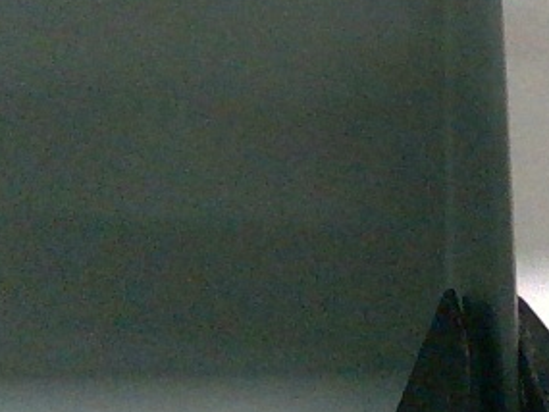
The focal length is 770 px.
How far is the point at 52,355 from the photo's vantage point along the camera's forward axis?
0.394 ft

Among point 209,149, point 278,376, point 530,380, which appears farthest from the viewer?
point 209,149

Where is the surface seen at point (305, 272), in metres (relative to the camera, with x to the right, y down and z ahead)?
(0.005, 0.010, 0.114)

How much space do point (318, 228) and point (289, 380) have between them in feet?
0.074

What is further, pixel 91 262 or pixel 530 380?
pixel 91 262

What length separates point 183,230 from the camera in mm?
123

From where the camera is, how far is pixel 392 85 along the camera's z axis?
0.405 ft

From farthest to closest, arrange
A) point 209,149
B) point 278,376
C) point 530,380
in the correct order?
point 209,149, point 278,376, point 530,380

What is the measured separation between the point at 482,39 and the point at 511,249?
4.2 centimetres

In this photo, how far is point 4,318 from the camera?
0.411 feet

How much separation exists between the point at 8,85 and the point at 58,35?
0.013 m

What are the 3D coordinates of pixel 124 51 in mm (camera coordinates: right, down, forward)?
(-27, -28, 144)

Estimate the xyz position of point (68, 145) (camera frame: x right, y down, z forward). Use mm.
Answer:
(-34, -11, 138)

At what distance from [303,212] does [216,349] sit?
0.023 m

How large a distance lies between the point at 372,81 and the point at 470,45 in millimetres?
17

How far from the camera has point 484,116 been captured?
11.4 cm

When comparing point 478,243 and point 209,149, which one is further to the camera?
point 209,149

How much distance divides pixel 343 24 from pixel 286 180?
3.1cm

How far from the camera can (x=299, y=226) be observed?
0.386 feet

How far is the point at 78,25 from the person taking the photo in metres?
0.150

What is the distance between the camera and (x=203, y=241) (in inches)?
4.79

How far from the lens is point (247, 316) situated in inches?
4.48

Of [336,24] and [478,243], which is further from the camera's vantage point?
[336,24]
